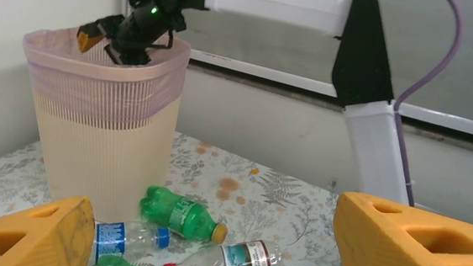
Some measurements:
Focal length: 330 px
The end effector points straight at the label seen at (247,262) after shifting 2.1 inches right and 14.0 inches down.
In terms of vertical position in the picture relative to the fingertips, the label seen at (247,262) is further down.
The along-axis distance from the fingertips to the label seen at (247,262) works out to 9.8 inches.
